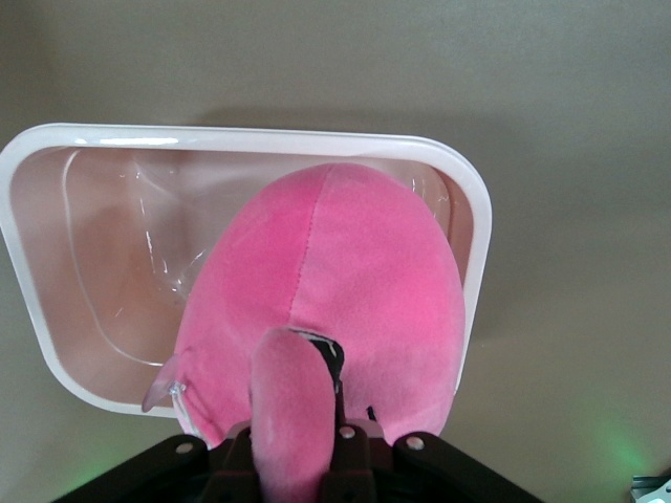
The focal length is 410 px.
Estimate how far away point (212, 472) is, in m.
0.106
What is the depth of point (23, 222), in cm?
28.0
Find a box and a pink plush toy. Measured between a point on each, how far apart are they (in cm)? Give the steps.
Box: pixel (115, 212), depth ≈ 38.8 cm
Pink plush toy: pixel (337, 254), depth ≈ 17.3 cm
Offset across the image ≈ 21.7 cm
Depth offset = 38.8 − 17.3 = 21.5 cm
Total distance = √(offset across the image² + depth offset²) = √(21.7² + 21.5²) = 30.5 cm
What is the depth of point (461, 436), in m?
0.523
